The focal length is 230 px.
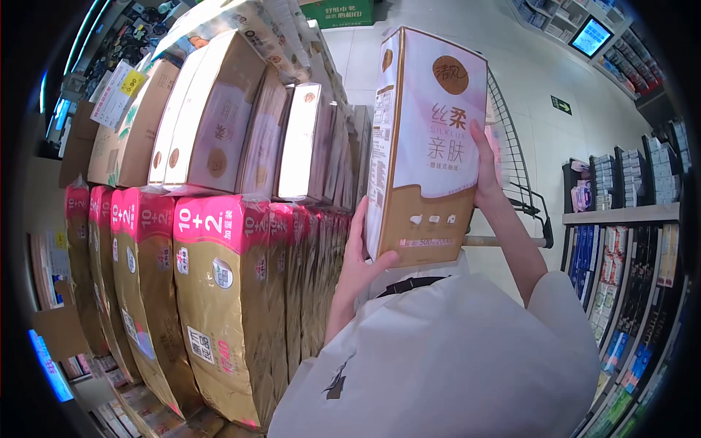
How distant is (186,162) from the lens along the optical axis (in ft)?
0.96

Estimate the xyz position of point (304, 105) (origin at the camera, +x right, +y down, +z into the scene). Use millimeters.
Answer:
(-148, -343, 580)

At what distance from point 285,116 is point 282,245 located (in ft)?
1.24

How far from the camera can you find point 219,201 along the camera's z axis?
0.34m

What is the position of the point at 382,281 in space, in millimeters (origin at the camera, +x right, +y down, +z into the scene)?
(57, 125, 470)

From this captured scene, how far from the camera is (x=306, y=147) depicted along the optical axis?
574 mm

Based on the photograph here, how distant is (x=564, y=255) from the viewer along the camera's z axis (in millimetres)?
1167

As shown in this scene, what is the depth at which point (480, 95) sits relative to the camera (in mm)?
251

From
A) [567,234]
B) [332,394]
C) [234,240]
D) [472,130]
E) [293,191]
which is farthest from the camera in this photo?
[567,234]

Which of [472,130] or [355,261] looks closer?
[472,130]

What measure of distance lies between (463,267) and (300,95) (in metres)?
0.64

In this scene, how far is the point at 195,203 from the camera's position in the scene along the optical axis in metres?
0.35

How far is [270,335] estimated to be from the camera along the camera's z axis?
1.433ft

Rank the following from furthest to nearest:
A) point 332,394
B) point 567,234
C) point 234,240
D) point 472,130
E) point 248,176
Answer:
1. point 567,234
2. point 248,176
3. point 234,240
4. point 472,130
5. point 332,394

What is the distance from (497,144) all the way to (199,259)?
101.0 centimetres

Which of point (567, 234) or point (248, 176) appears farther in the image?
point (567, 234)

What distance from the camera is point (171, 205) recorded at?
13.80 inches

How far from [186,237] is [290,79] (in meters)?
0.54

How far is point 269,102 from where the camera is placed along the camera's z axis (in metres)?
0.49

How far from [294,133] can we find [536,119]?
1.92 meters

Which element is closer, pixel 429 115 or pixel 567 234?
pixel 429 115

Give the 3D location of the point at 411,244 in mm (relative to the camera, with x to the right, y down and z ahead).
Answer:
(81, 31, 322)

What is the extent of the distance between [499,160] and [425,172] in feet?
2.21
